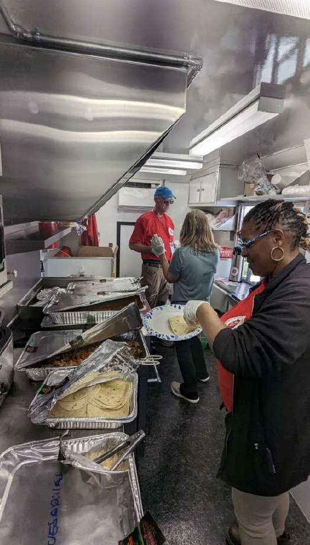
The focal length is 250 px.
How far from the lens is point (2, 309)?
110 cm

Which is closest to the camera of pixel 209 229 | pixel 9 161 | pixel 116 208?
pixel 9 161

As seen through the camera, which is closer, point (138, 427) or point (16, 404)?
point (16, 404)

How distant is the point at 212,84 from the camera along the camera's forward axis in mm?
1388

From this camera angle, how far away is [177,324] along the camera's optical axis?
195 cm

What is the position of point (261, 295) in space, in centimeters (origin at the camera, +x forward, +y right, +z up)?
(101, 42, -9)

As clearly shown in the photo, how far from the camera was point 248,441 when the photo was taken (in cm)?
100

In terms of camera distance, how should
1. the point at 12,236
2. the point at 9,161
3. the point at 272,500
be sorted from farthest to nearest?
the point at 12,236 → the point at 272,500 → the point at 9,161

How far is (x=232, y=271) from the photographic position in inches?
151

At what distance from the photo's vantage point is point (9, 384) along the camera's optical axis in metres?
1.16

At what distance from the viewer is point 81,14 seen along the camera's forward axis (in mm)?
815

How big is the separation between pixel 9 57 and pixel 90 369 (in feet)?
3.96

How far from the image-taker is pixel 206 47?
105 centimetres

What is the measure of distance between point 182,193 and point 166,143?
233 centimetres

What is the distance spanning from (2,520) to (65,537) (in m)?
0.18

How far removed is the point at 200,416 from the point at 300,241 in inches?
73.6

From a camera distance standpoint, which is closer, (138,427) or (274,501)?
(274,501)

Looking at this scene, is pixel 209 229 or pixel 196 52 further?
pixel 209 229

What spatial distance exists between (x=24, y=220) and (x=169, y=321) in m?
1.29

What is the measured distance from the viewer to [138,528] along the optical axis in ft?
2.22

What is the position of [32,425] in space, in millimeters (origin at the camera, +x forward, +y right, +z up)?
(1032, -497, -620)

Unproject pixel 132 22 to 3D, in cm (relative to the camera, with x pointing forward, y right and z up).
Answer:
(88, -8, 87)

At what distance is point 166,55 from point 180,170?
2668 mm
